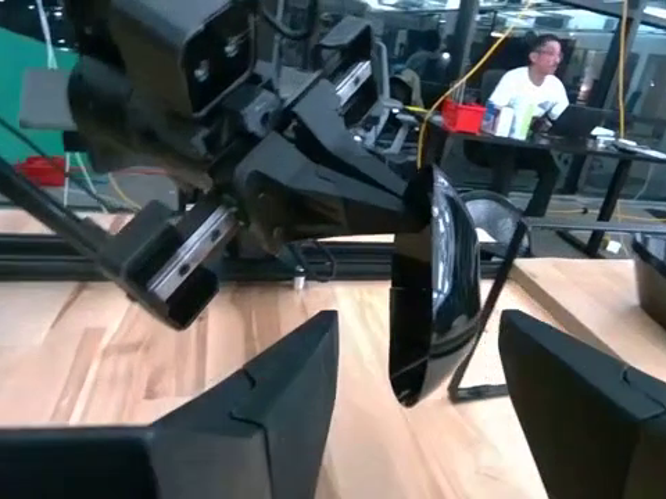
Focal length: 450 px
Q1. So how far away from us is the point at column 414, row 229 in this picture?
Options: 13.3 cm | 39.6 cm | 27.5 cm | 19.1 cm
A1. 19.1 cm

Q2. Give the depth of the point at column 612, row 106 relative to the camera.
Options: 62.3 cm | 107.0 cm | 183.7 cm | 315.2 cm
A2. 315.2 cm

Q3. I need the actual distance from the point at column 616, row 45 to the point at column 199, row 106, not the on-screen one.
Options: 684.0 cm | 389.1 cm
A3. 389.1 cm

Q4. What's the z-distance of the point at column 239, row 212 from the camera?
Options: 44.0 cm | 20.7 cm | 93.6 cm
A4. 20.7 cm

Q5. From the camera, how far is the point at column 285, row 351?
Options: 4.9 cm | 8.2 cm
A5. 8.2 cm

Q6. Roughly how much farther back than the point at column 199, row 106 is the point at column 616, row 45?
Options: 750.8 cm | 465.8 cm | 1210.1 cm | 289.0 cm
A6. 289.0 cm

